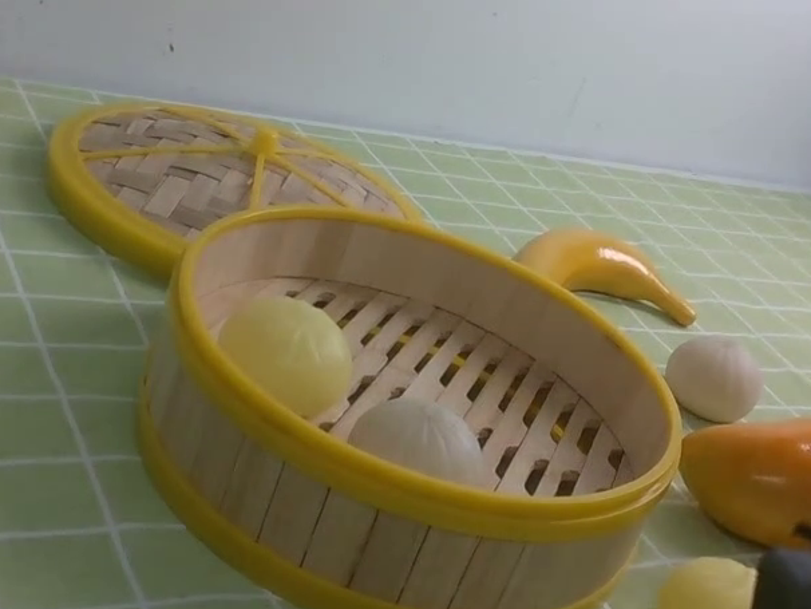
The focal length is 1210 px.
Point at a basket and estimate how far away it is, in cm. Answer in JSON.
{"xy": [443, 564], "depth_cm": 41.9}
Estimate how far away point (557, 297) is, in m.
0.574
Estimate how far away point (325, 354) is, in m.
0.479
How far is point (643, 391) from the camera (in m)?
0.534
